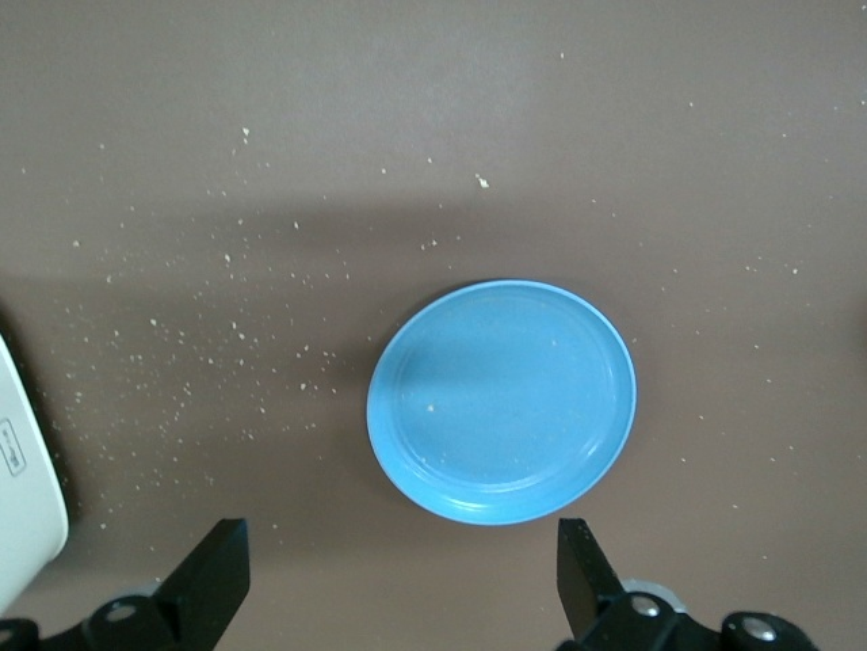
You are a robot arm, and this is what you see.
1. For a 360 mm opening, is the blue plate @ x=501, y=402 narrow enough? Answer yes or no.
Yes
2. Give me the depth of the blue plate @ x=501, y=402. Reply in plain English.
In camera coordinates, the blue plate @ x=501, y=402 has a depth of 40.0 cm.
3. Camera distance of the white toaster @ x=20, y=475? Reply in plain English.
Seen from the camera, the white toaster @ x=20, y=475 lies at a depth of 34.0 cm.
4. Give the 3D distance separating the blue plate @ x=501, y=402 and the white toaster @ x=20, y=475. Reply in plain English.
Measured in 3D, the distance from the blue plate @ x=501, y=402 to the white toaster @ x=20, y=475 is 32.9 cm.
